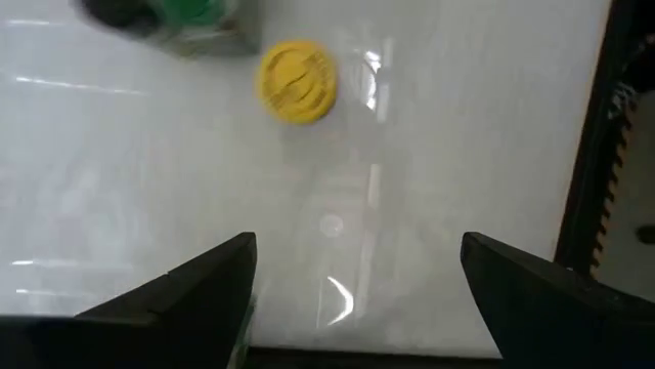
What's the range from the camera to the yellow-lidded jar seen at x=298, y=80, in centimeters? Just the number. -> 18.4
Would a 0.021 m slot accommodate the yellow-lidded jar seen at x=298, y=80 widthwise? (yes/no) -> No
